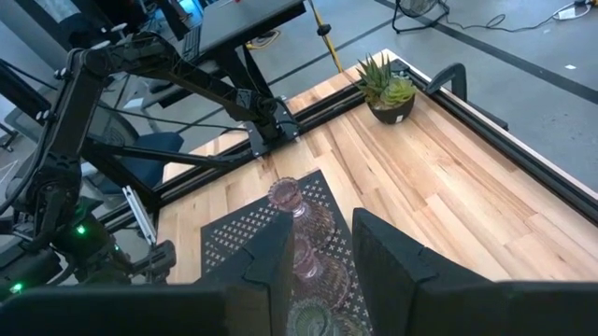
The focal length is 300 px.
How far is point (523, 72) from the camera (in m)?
1.77
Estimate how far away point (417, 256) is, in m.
0.07
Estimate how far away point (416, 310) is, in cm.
6.2
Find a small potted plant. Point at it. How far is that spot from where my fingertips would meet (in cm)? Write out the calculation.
Where the fingertips would meet: at (325, 221), depth: about 10.9 cm
Small potted plant: at (387, 88), depth: about 63.8 cm
Ahead = object depth - fingertip depth = 63.8 - 10.9 = 52.9 cm
Right of the fingertips: about 18.1 cm
Down from the fingertips: about -19.1 cm
Straight-line distance = sqrt(ahead^2 + right^2 + down^2) = sqrt(52.9^2 + 18.1^2 + (-19.1)^2) = 59.1 cm
